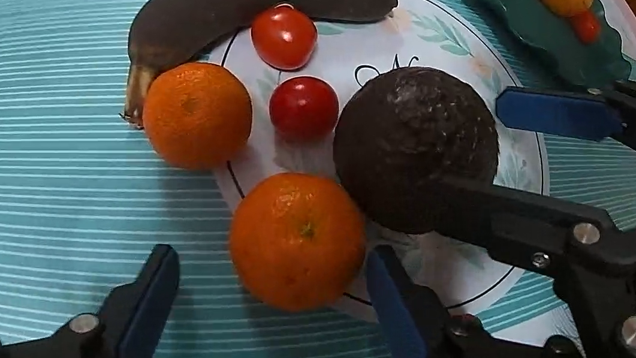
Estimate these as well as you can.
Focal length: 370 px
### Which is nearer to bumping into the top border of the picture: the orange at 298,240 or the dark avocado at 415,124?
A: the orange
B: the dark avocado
B

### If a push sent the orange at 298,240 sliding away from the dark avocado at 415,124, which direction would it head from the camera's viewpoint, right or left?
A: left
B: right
A

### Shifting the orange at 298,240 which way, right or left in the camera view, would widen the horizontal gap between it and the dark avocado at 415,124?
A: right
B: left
B

